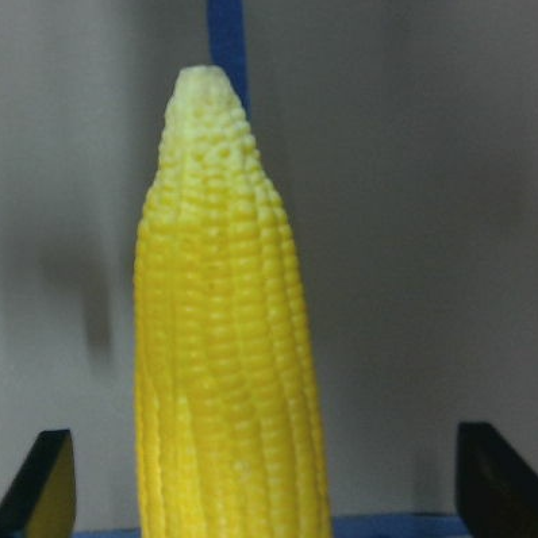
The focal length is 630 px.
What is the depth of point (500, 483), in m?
0.122
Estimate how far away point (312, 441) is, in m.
0.139
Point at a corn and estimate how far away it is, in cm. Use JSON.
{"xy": [230, 456], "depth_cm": 13.1}
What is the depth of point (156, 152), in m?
0.165
